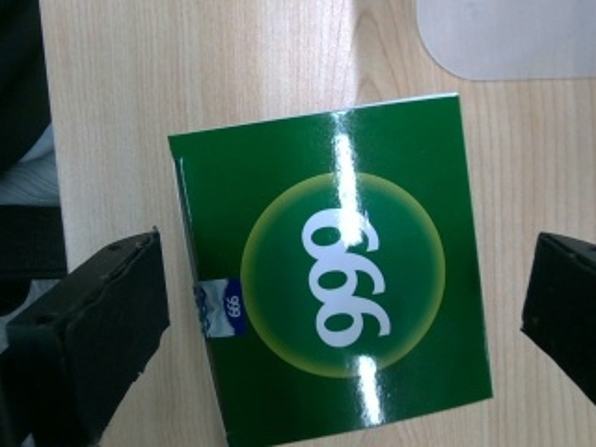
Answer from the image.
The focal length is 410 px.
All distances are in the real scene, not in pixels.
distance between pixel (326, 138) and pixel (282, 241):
29 millimeters
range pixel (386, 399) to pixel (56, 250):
325 millimeters
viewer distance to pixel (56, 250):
343 millimeters
